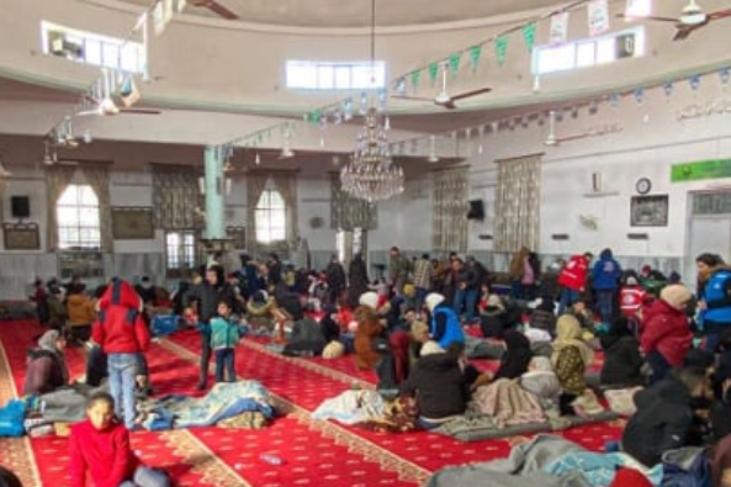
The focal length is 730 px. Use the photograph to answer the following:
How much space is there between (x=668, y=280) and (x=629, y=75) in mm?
3889

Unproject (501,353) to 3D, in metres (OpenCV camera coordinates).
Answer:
(1.67, 1.40, 9.23)

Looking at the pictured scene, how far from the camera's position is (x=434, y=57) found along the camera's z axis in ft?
56.1

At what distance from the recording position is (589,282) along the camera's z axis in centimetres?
1384

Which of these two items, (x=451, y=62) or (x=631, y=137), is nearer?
(x=451, y=62)

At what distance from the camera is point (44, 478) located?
4583mm

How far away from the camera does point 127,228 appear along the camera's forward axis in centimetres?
1816

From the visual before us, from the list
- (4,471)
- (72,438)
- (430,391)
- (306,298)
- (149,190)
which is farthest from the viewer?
(149,190)

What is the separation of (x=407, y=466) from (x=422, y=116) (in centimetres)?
1297

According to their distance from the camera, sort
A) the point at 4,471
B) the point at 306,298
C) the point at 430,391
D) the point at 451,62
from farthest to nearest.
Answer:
the point at 306,298 > the point at 451,62 > the point at 430,391 > the point at 4,471

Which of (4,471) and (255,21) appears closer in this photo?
(4,471)

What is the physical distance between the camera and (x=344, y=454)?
5.28 m

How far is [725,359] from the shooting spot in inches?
207

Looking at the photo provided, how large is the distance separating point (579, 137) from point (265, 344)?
895 cm

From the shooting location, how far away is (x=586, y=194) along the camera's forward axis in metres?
16.0

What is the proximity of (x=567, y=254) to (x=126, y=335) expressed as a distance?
490 inches

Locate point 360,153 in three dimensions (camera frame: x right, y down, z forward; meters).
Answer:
(-0.11, -1.30, 11.05)

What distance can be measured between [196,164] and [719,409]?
52.3ft

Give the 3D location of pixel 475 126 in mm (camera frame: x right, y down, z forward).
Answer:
(2466, -2645, 17618)

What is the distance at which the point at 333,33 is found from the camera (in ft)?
54.7

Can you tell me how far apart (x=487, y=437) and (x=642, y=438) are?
1340 mm

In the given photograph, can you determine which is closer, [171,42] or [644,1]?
[644,1]

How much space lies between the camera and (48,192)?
17169 millimetres
